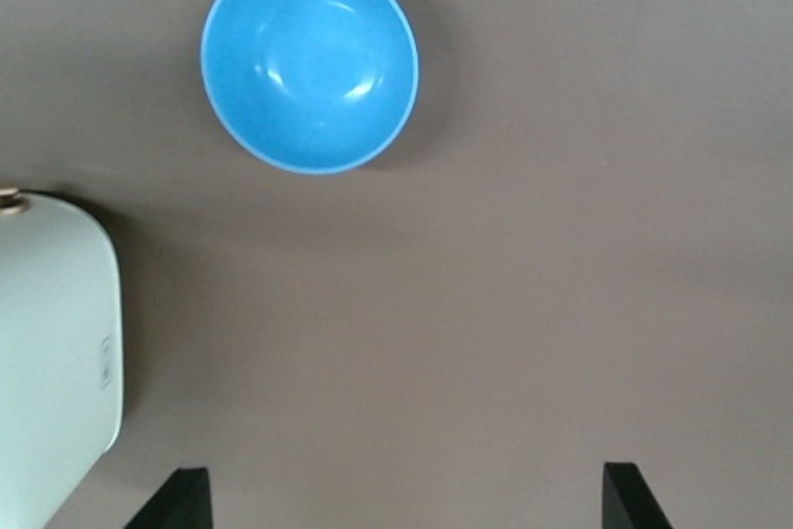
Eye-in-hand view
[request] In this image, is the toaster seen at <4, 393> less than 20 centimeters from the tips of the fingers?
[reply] No
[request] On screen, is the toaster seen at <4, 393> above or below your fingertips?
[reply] Above
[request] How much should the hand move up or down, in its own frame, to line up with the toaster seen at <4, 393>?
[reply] 5.1 centimeters down
